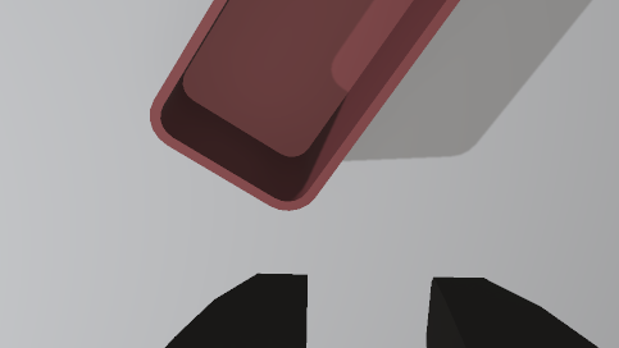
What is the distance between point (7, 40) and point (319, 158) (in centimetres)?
21.2

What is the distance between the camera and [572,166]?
47.3cm

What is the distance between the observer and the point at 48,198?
19.13 inches

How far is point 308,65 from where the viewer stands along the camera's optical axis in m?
0.44

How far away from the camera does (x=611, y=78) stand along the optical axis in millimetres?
449

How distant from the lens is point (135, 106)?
45.9cm

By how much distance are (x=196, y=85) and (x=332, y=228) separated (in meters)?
0.14

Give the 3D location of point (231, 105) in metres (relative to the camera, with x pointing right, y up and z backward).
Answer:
(-0.051, 0.044, -0.455)

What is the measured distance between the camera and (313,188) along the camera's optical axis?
401 mm

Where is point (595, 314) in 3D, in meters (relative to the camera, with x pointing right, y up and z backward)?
(0.210, -0.103, -0.518)

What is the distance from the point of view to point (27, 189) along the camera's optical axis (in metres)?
0.48

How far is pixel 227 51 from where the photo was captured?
17.37 inches

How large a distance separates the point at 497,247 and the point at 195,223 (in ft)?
0.70

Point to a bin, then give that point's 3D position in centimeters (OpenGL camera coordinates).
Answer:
[304,55], at (-0.3, 7.5, -44.2)
